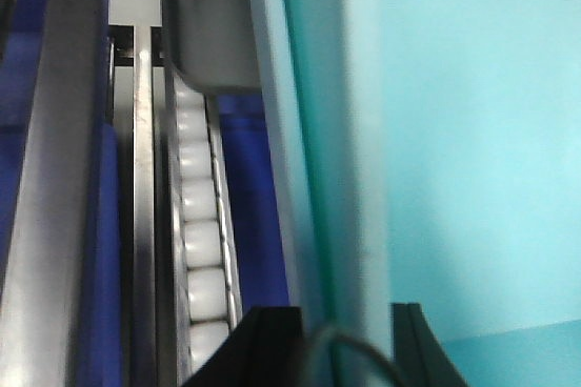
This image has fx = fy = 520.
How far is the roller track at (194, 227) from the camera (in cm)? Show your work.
Physical size ≈ 3.7 cm
Edge pixels: (174, 228), (231, 226)
Size in pixels = √((231 − 174)² + (228 − 226)²) = 57 px
Depth = focal length × physical size ÷ size in pixels = 520 × 3.7 ÷ 57 = 33.8 cm
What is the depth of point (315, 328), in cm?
9.4
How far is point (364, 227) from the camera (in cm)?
7.7
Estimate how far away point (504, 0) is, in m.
0.19
